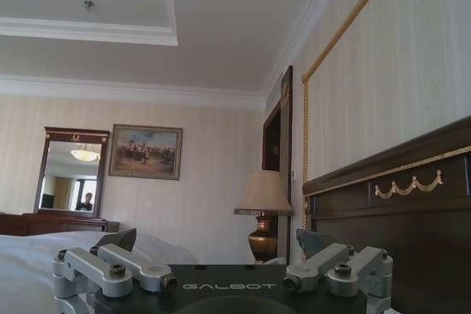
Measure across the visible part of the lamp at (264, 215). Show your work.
Physical size ≈ 53.9 cm
Opposite edges: (250, 176), (276, 248)
Apparent size = sqrt((276 - 250)^2 + (248 - 176)^2) = 77 px
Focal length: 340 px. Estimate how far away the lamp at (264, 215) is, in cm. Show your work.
Distance = focal length * physical size / apparent size = 340 * 53.9 / 77 = 238.0 cm
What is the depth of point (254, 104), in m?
3.949
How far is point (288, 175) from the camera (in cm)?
262.2
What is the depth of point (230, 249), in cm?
361.4
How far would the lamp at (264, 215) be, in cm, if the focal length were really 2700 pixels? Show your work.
Distance = focal length * physical size / apparent size = 2700 * 53.9 / 77 = 1890.0 cm
